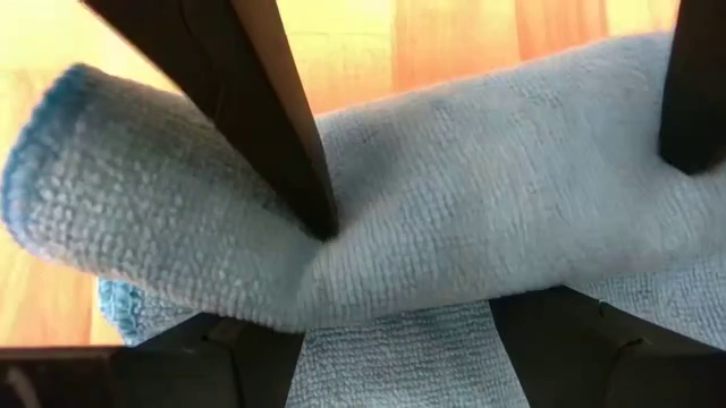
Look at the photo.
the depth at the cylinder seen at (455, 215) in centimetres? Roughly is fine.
From where the picture was taken, the cylinder seen at (455, 215) is about 8 cm away.

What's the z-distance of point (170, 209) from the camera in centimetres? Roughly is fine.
From the viewpoint of this photo, point (170, 209) is 7 cm away.

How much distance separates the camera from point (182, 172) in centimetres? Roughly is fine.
From the lens, point (182, 172) is about 7 cm away.

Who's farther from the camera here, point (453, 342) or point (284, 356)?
Of point (453, 342) and point (284, 356), the more distant from the viewpoint is point (453, 342).

